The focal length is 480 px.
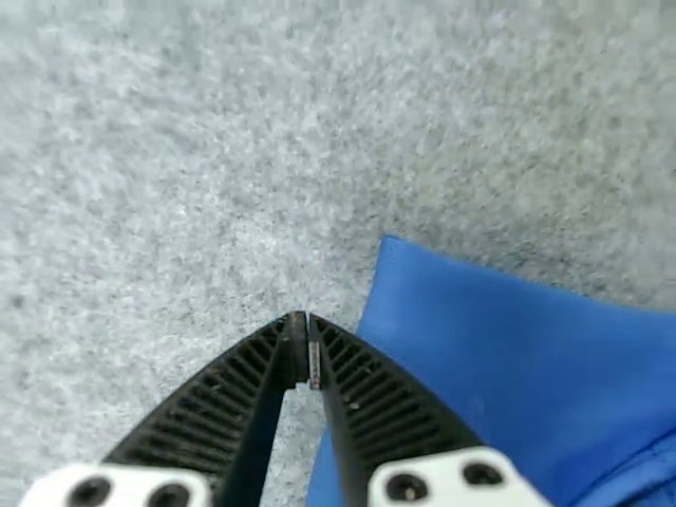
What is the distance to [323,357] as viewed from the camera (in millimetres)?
113

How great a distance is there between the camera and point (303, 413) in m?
0.17

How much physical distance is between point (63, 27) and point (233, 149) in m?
0.06

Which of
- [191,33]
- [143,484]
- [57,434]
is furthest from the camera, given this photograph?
[57,434]

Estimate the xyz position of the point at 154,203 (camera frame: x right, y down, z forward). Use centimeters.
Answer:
(-5.4, -1.4, 15.3)

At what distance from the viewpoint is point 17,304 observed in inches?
6.36

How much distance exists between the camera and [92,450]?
0.18m

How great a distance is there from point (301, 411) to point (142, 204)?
0.09m

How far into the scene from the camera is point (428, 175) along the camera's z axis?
15.1 centimetres

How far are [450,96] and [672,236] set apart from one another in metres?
0.09

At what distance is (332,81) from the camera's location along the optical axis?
0.14 m

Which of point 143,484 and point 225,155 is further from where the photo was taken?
point 225,155

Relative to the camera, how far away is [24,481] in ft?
0.60

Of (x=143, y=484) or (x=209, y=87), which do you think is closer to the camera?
(x=143, y=484)

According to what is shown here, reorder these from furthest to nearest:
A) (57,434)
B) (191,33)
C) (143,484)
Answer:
(57,434), (191,33), (143,484)

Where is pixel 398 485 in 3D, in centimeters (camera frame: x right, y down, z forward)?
(1.1, 3.6, 7.4)

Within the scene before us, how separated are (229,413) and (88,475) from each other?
27 mm

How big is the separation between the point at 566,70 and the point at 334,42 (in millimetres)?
69

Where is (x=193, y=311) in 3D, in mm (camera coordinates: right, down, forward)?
(-44, 21, 164)

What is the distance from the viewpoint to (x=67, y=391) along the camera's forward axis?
0.565ft

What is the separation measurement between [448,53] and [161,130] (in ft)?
0.29

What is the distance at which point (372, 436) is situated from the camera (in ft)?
0.28

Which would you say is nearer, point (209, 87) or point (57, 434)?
point (209, 87)
